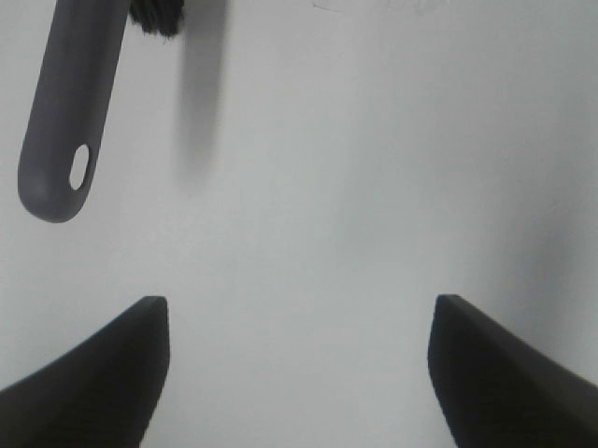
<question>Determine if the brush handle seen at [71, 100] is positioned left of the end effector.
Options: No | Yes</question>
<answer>Yes</answer>
